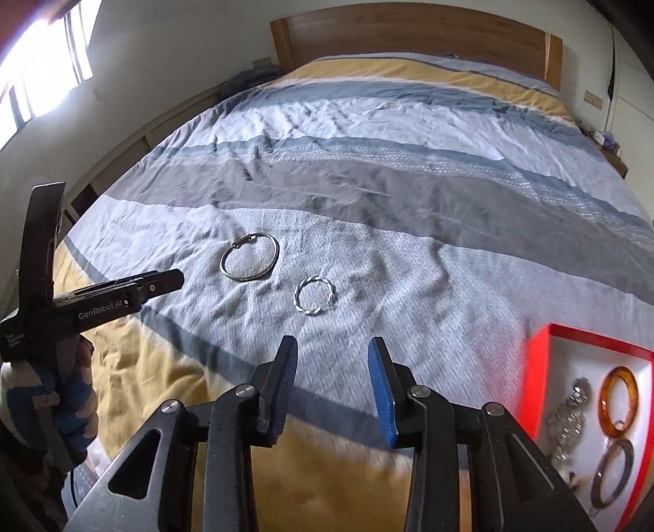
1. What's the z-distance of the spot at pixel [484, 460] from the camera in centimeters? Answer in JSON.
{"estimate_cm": 4.3}
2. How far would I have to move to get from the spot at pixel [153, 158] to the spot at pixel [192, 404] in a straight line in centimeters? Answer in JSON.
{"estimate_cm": 83.0}
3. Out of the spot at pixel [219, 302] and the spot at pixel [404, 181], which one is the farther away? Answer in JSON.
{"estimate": "spot at pixel [404, 181]"}
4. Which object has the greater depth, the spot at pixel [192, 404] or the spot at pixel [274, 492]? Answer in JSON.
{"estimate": "spot at pixel [192, 404]"}
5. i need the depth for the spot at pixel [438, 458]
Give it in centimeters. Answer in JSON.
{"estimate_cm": 4.4}
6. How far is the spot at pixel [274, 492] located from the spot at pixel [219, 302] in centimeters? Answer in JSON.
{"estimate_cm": 18.5}
